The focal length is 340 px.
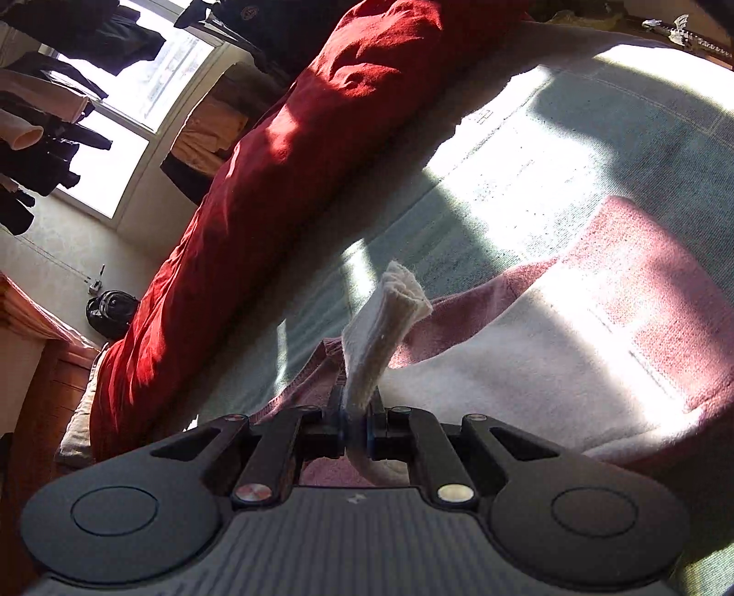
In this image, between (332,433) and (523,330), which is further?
(523,330)

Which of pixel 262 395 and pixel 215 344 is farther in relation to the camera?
pixel 215 344

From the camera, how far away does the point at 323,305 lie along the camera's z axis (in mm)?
378

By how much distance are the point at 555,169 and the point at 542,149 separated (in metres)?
0.03

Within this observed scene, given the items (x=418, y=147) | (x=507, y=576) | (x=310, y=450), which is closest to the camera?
(x=507, y=576)

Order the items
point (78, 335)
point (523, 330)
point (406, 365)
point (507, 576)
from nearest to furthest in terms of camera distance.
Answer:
point (507, 576) < point (523, 330) < point (406, 365) < point (78, 335)

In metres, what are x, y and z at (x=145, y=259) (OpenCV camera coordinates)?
(-1.598, -0.423, 2.212)

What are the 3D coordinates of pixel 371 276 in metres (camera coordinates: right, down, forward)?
(0.015, -0.039, 0.337)

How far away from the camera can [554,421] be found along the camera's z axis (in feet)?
0.48

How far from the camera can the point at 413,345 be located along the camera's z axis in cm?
25.0

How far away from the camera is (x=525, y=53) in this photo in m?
0.30

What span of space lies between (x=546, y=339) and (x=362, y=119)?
37.8 cm

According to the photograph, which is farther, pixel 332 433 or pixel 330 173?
pixel 330 173

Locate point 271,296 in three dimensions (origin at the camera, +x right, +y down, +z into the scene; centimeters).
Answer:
(-12.8, -2.8, 50.8)

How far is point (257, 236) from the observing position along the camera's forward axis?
1.626 ft

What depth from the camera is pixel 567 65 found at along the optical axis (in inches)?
9.55

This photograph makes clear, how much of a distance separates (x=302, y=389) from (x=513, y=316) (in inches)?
8.36

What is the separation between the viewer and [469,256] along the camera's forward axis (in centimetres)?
25.6

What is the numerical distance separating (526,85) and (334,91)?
0.27m

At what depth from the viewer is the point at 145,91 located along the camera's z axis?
1543mm

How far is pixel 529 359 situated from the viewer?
171 mm

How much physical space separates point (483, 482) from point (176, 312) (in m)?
0.65

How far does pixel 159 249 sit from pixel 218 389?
2.27 meters
